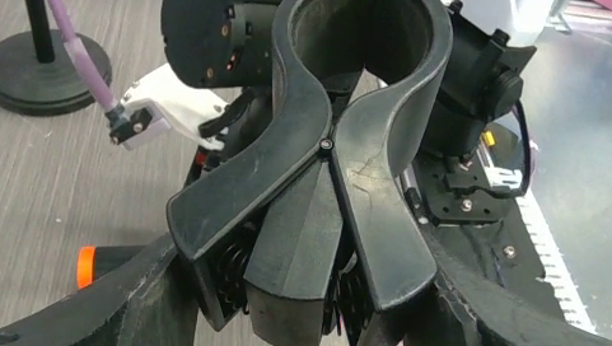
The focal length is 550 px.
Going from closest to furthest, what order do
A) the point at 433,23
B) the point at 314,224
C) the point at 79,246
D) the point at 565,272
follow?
the point at 314,224, the point at 433,23, the point at 79,246, the point at 565,272

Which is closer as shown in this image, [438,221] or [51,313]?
[51,313]

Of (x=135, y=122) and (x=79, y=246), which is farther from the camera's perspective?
(x=79, y=246)

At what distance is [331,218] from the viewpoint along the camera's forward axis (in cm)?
10.8

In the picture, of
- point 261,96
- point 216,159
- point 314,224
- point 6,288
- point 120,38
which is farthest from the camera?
point 120,38

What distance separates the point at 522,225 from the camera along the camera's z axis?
0.506 meters

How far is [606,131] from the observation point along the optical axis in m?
0.631

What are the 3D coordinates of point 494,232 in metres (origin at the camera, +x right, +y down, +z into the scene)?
(0.169, 0.053, 0.494)

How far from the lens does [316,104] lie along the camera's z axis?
12.5 cm

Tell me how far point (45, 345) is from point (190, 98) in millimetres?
282

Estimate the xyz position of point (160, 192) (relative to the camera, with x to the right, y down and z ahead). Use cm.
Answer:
(-12.1, 1.7, 46.1)

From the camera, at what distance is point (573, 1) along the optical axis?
839mm

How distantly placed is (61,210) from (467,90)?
0.342 m

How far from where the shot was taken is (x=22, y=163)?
1.499 ft

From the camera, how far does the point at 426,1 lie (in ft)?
0.466

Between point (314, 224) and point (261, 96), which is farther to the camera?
point (261, 96)

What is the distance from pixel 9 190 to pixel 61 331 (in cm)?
41.4

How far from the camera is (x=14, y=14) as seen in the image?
585 mm

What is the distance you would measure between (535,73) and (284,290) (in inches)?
26.43

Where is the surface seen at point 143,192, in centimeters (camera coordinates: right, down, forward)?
(-13.5, 1.6, 45.8)

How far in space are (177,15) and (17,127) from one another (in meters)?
0.301

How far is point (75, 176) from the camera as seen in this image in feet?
1.501

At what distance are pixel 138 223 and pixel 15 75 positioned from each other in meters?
0.192
